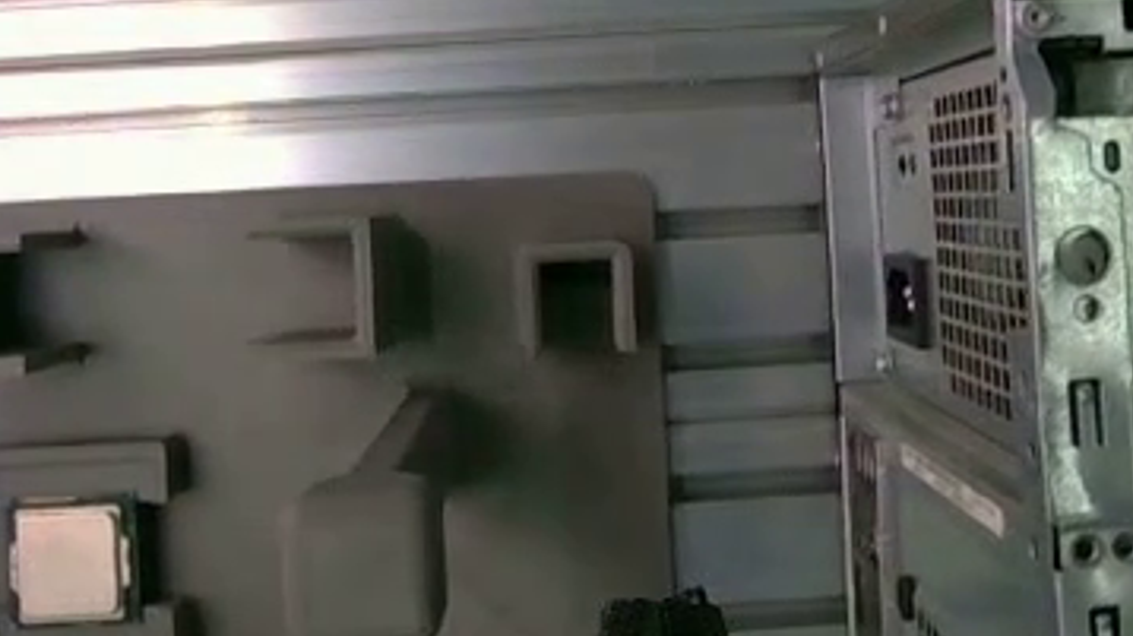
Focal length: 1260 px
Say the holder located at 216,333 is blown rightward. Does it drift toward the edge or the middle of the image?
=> the middle
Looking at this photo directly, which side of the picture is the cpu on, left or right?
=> left
